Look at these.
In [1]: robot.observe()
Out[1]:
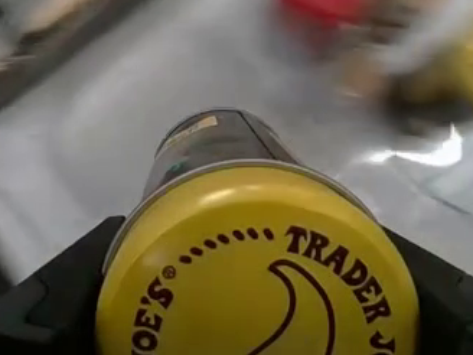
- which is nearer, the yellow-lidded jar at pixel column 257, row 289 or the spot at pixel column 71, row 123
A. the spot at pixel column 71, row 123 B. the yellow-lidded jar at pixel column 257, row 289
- B.
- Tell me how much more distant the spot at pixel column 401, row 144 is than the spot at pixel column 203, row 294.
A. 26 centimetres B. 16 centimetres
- A.
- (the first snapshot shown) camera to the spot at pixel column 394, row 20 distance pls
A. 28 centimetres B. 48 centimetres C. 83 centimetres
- A.
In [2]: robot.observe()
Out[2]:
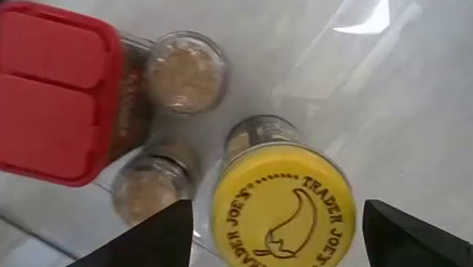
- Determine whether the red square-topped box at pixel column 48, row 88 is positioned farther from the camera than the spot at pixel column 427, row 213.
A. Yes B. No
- B.
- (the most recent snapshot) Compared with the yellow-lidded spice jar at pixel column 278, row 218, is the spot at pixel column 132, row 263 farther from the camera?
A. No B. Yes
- A.
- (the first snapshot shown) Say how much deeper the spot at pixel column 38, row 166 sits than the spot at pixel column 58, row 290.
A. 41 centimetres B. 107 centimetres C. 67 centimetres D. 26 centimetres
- D.
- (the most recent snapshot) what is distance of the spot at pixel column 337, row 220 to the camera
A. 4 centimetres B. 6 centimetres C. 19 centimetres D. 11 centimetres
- D.
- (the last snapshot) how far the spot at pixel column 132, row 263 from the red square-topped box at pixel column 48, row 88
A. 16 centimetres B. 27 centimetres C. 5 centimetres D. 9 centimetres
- D.
